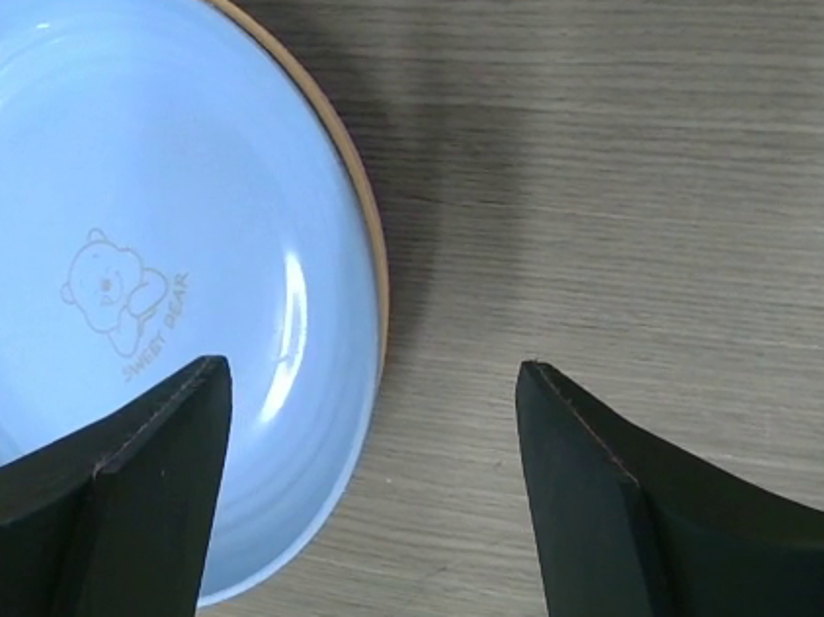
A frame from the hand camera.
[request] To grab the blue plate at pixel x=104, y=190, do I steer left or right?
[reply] Left
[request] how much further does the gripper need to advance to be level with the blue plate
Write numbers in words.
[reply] Eleven centimetres
